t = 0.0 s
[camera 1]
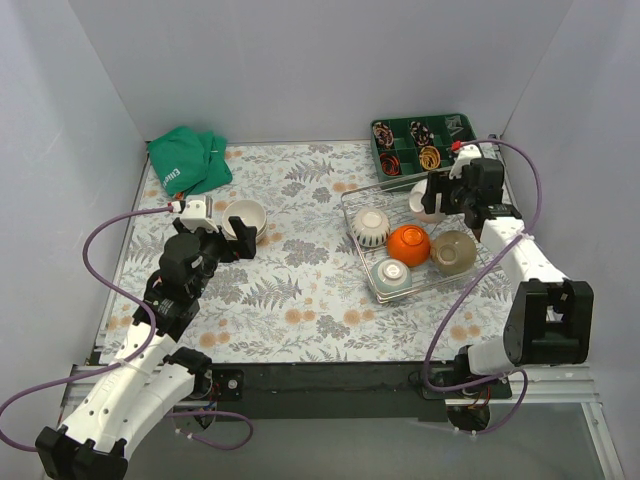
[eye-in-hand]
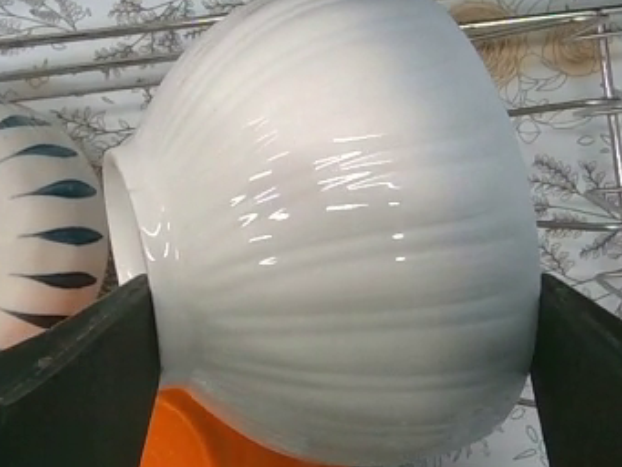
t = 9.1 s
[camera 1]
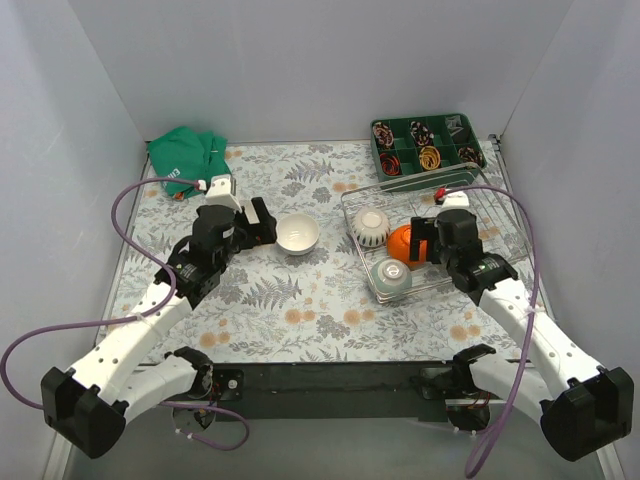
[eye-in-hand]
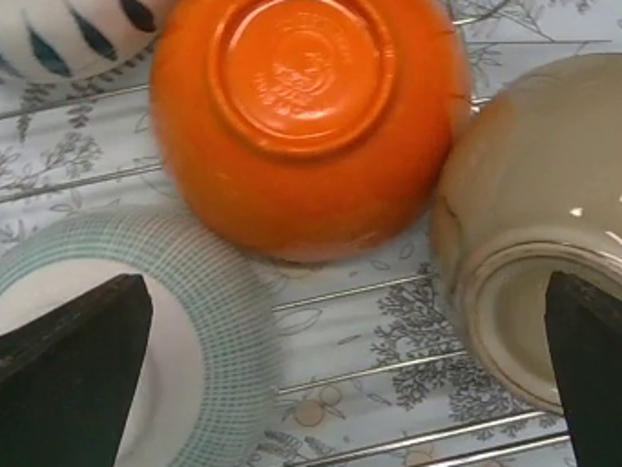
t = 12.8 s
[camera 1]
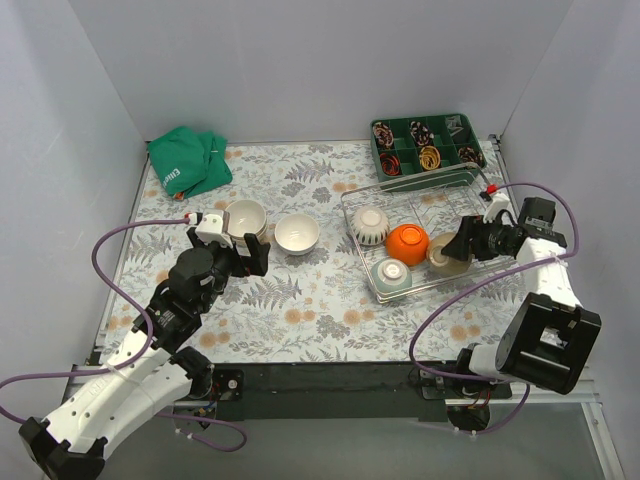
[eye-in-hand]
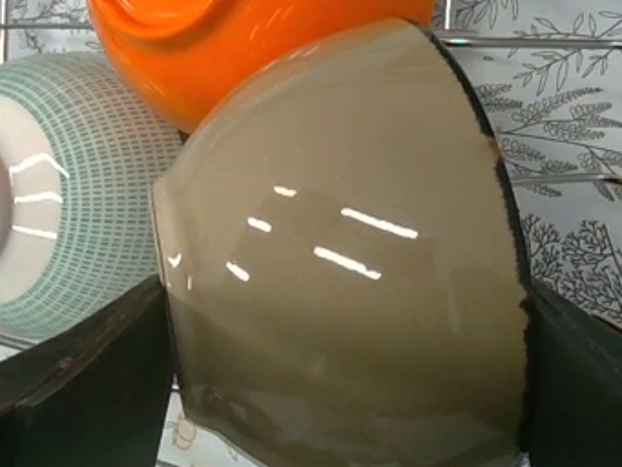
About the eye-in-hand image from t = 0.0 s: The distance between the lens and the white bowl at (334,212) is 4.9in.
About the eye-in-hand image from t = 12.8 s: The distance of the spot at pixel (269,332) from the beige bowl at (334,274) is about 0.6in.
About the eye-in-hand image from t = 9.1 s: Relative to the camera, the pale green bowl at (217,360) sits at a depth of 8.7in.
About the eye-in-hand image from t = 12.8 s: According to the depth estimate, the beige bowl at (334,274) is 4.6in from the camera.
